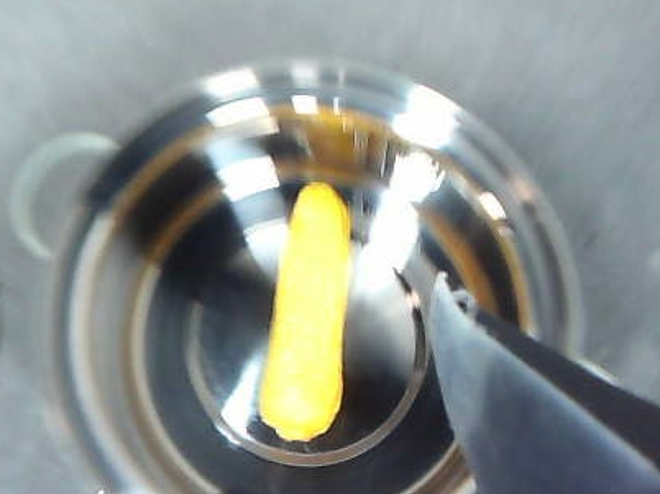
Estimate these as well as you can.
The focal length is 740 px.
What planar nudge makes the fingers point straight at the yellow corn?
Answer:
Right by 35 mm and down by 155 mm
